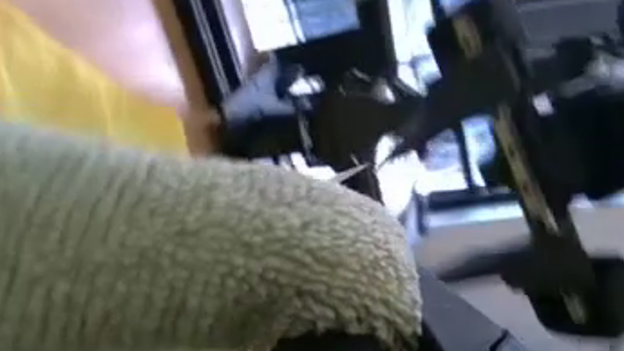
Give me the direct distance from the point at x=199, y=232 to the point at x=487, y=348. In centimeters, please.
Answer: Roughly 4.3 cm.
What's the range from the camera to the point at x=594, y=56 in centimeters?
Answer: Its depth is about 31.2 cm.
Seen from the camera, which is farther off, the point at x=199, y=232 or the point at x=487, y=348?
Answer: The point at x=199, y=232.
Along the viewing direction, how far away is the point at x=340, y=312 in centimeters?
Answer: About 7.6 cm from the camera.
What is the distance between the point at x=340, y=312 and the point at x=333, y=35, measured point to point in centimeters?
Answer: My estimate is 98.0 cm.
Report the point-to-point distance between the point at x=594, y=56 and the point at x=623, y=270. In centimeters, please.
Answer: About 11.4 cm apart.
Who's closer to the camera, the point at x=333, y=35 or the point at x=393, y=317?
Answer: Going with the point at x=393, y=317.
